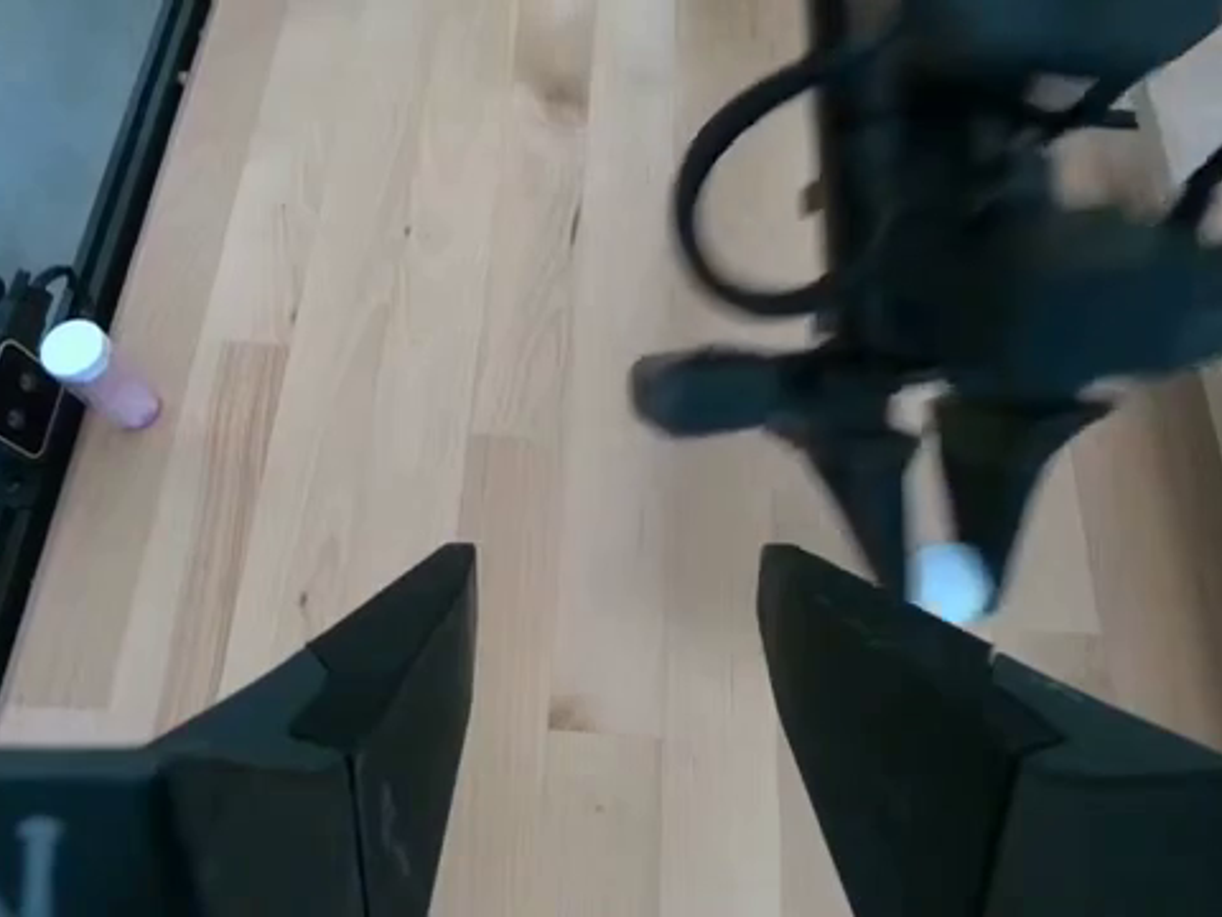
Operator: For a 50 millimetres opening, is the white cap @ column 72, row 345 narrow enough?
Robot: yes
